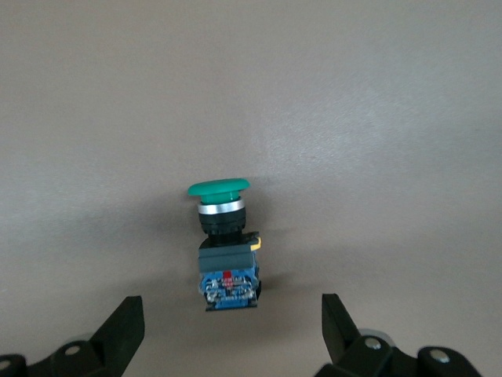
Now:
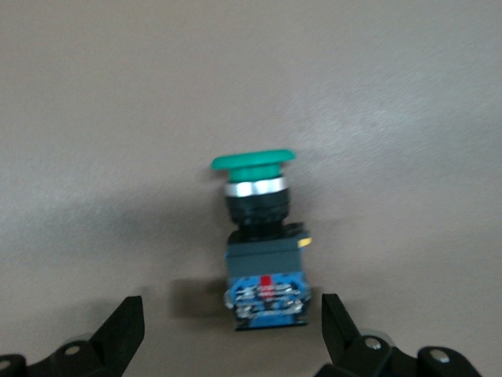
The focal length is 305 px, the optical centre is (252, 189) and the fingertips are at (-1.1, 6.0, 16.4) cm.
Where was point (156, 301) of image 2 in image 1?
[148, 290]
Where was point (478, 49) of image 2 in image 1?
[391, 100]
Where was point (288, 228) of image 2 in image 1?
[244, 237]
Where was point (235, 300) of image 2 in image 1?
[205, 289]
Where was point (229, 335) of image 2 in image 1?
[202, 314]
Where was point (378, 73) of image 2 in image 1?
[316, 119]
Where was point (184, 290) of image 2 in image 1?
[169, 281]
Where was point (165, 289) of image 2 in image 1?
[155, 281]
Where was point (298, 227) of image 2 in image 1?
[253, 235]
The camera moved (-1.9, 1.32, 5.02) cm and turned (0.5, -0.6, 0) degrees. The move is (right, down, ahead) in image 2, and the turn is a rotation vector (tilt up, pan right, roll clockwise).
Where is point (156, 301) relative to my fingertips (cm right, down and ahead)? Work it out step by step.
Match in image 1: (148, 290)
Lens distortion: small
Without the rotation = (148, 290) rotated by (-0.5, 0.6, 0) degrees = (151, 293)
Disparity in y = 293 − 301 = -8 px, too small to triangulate
Estimated depth ≈ 16.4 cm
Right of the camera = (x − centre x) × depth / focal length = (156 − 252) × 16.4 / 305 = -5.2 cm
Down from the camera = (y − centre y) × depth / focal length = (301 − 189) × 16.4 / 305 = 6.0 cm
Offset = (right, down, depth) − fingertips = (-5.2, 6.0, 16.4) − (-1.1, 6.0, 16.4) = (-4.1, 0.0, 0.0) cm
Would closing now pinch that exact spot? maybe
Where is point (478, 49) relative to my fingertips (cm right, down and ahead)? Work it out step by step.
Match in image 1: (391, 100)
Lens distortion: small
Without the rotation = (391, 100) rotated by (-0.5, 0.6, 0) degrees = (395, 102)
Disparity in x = 395 − 478 = -83 px
Pixels from centre = 395 − 252 = 143 px
Depth = (focal length × move right − pixels from centre × move ahead) / disparity = (305 × (-1.9) − 143 × 5.02) / (-83) = (-579.5 − 717.86) / (-83) = -1297.36 / (-83) = 15.6 cm
Right of the camera ≈ 11.7 cm
Down from the camera ≈ -7.3 cm
Offset = (right, down, depth) − fingertips = (11.7, -7.3, 15.6) − (-1.1, 6.0, 16.4) = (12.8, -13.3, -0.8) cm
Would closing now pinch that exact spot? no
